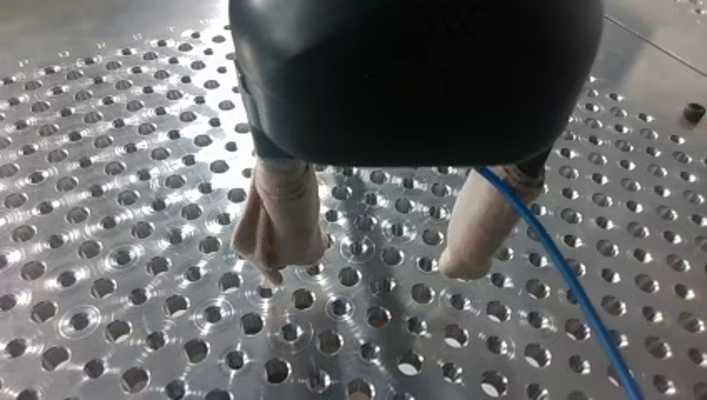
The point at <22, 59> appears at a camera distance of 270 mm.
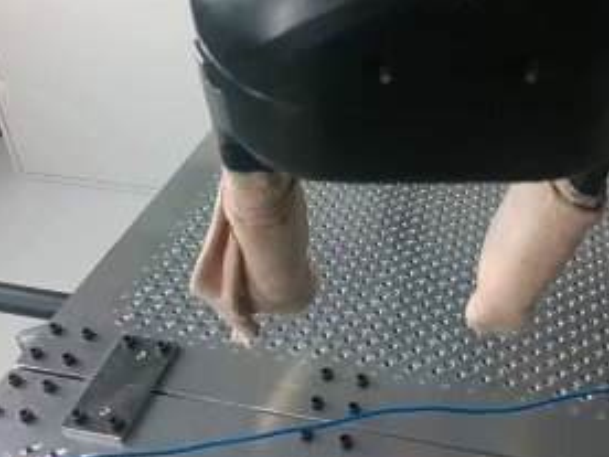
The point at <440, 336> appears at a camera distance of 576 mm.
